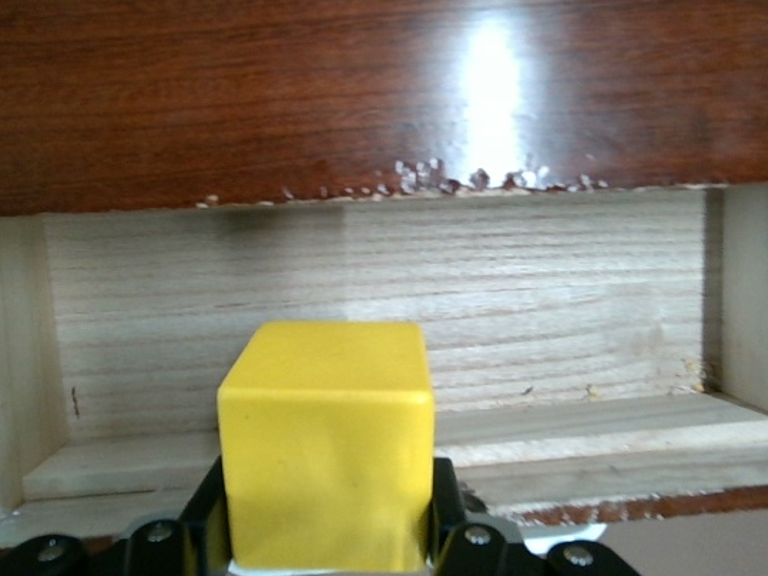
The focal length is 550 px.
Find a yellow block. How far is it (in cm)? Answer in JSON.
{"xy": [324, 402], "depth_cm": 12.7}
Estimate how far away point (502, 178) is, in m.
0.162
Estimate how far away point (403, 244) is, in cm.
25.1
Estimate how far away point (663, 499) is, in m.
0.194
